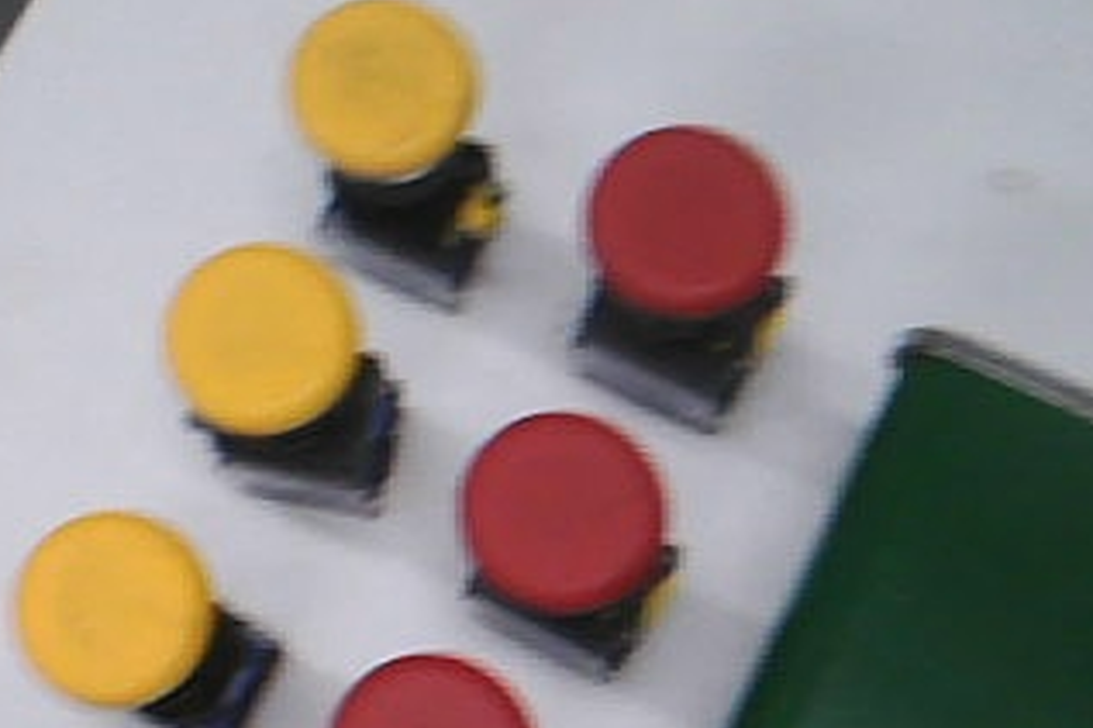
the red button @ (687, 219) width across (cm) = 4
